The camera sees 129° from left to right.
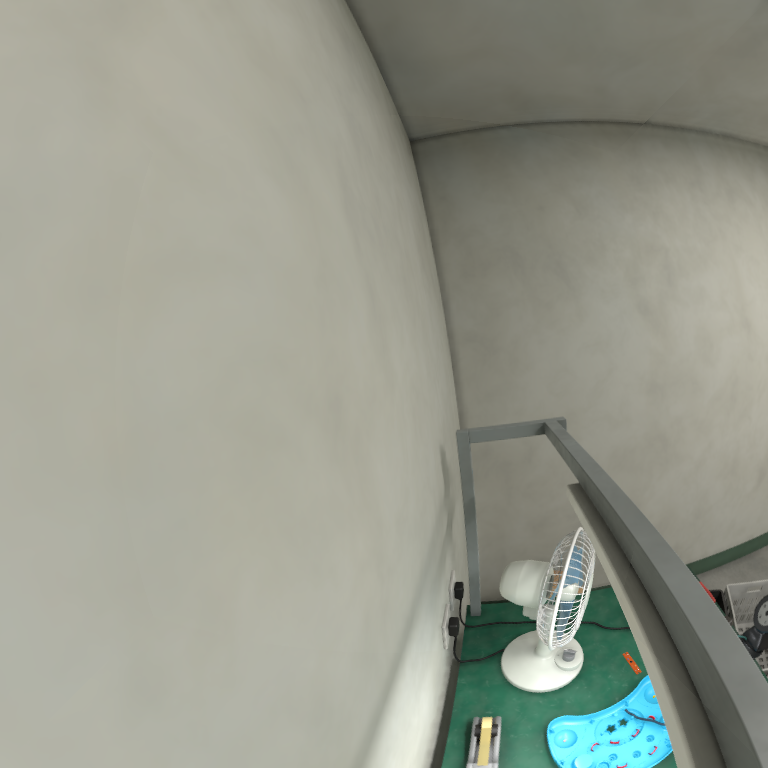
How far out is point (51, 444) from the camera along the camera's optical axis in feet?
0.216

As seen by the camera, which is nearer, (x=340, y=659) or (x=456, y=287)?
(x=340, y=659)

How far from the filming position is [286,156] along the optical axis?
0.743 ft

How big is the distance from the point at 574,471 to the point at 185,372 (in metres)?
0.537

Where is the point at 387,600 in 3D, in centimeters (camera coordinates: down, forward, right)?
(23.6, 32.1, 0.4)

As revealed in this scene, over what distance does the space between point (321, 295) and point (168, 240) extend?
158 millimetres

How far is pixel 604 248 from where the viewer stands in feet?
4.106

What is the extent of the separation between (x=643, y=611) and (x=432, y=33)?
1.452 metres

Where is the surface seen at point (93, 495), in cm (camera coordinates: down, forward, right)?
(3.6, 7.7, -9.3)

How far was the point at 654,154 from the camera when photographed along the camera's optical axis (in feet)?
3.540

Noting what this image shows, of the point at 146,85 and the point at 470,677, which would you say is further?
the point at 470,677

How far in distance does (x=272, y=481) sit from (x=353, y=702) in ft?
0.728

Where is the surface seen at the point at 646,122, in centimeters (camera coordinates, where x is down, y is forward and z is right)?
(-138.5, 104.1, 139.0)

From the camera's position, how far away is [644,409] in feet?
4.204

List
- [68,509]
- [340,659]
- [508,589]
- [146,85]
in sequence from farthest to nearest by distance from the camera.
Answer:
[508,589], [340,659], [146,85], [68,509]

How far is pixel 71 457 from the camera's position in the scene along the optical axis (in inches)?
2.84

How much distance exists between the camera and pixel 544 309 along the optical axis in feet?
4.489

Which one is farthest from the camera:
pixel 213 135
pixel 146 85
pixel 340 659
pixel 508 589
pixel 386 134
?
pixel 386 134

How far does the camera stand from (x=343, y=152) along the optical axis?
1.218 feet

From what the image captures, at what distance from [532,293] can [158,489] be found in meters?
1.532

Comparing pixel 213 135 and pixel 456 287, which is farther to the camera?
pixel 456 287

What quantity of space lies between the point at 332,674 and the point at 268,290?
273mm

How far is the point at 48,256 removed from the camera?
0.214 feet
